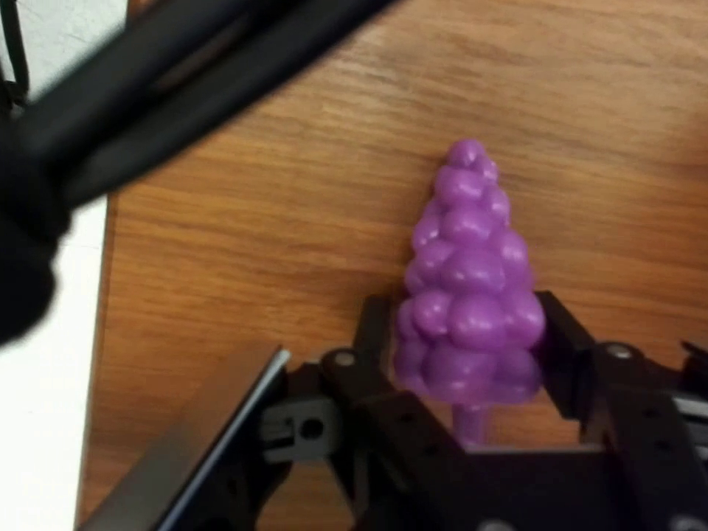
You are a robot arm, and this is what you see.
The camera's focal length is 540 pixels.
Distance of the surface at (598,296) relative to the grapes at (473,316)? approx. 0.065 m
whether the surface at (695,499) is farther from the viewer than the grapes at (473,316)
Write 1 for yes and 0 for no. 0
Q: distance between the surface at (584,493) and the surface at (579,414)? approx. 0.049 m
I'd like the distance from the camera to the surface at (516,37). approx. 0.162 m
